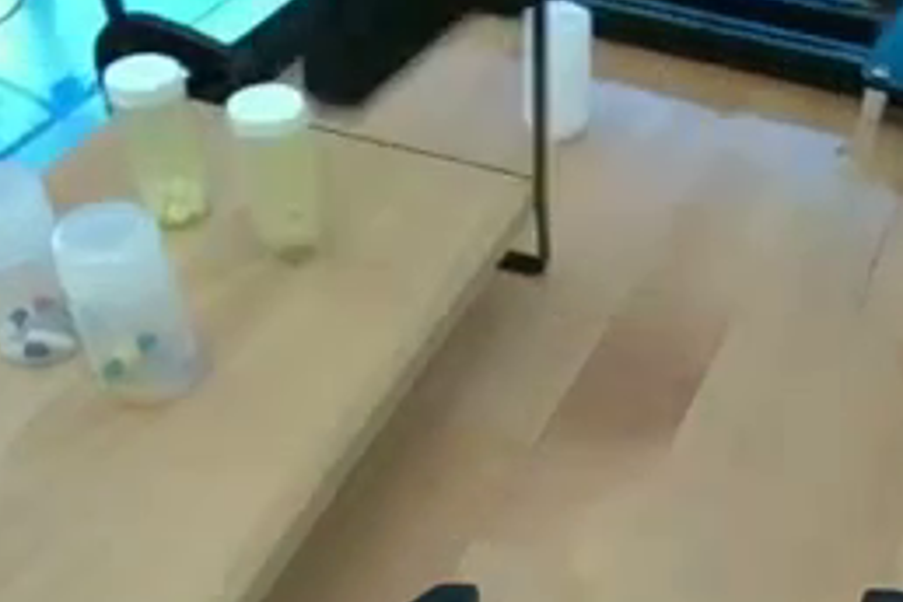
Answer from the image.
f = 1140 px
* **one of the medicine bottles measured width:** 33mm
* **length (the medicine bottles):** 65mm
* **camera range to the medicine bottles:** 350mm
